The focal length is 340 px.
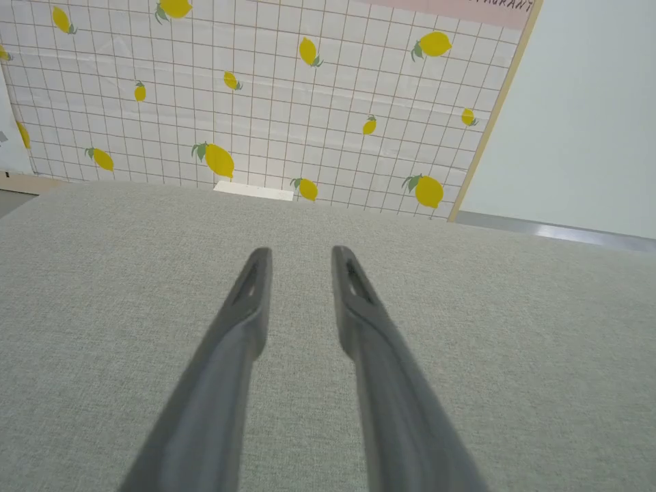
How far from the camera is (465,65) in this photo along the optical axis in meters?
0.797

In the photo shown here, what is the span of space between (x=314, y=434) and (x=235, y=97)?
822 mm

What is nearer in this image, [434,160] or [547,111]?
[434,160]

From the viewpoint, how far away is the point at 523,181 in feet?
3.818

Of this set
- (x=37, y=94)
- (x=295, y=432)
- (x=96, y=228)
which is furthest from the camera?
(x=37, y=94)

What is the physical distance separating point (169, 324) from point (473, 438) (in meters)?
0.205

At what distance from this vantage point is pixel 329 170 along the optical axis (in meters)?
0.928

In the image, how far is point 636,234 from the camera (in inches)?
51.12

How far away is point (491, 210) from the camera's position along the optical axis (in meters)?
1.222

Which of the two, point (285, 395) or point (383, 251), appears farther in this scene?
point (383, 251)

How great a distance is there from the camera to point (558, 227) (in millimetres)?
1270

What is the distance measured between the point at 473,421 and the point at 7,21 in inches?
46.74

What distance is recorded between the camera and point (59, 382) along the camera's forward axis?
179mm

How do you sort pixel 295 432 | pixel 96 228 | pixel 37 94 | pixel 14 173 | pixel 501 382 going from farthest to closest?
pixel 14 173 > pixel 37 94 > pixel 96 228 > pixel 501 382 > pixel 295 432

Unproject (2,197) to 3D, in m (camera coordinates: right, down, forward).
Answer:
(-1.053, -0.155, 0.935)

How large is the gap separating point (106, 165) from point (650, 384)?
1.151 meters

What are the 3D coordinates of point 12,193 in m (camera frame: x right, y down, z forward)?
(-1.041, -0.174, 0.960)

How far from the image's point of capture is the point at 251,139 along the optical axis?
874 mm

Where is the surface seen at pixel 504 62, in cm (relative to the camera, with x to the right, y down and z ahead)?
(40.8, -42.6, 79.5)

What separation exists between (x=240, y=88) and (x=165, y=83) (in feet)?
0.639

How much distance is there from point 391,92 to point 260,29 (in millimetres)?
345

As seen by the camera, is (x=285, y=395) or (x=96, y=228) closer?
(x=285, y=395)

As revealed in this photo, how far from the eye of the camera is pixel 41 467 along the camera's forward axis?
0.145 metres
